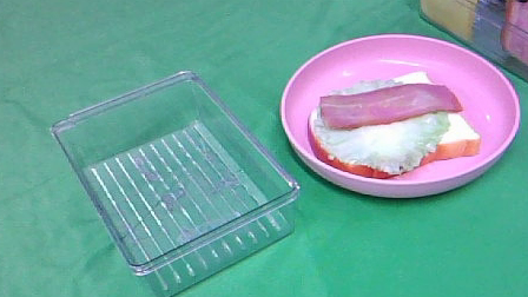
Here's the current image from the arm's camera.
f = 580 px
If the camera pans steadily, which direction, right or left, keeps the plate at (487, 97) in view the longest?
right

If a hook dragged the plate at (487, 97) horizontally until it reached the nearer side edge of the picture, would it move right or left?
right

